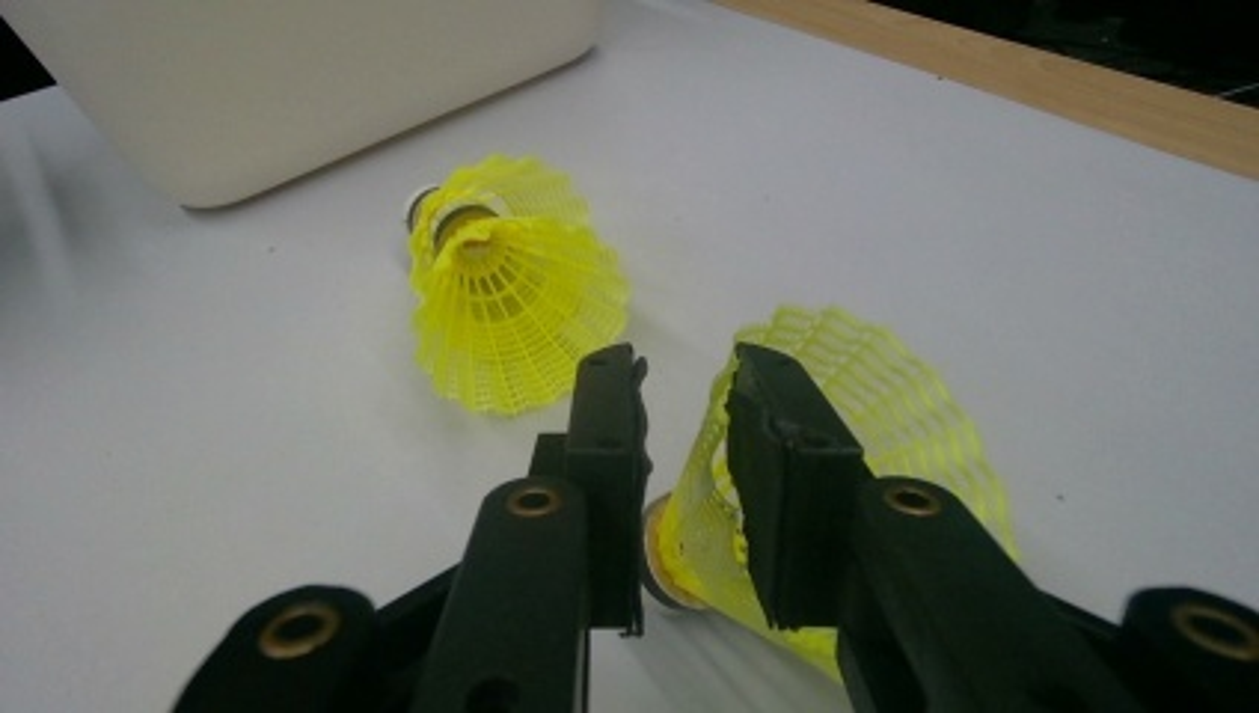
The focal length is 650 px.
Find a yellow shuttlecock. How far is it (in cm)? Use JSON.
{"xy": [518, 280], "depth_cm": 22.0}
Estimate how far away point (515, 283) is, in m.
0.221
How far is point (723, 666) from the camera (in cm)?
14.9
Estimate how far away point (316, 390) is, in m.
0.219
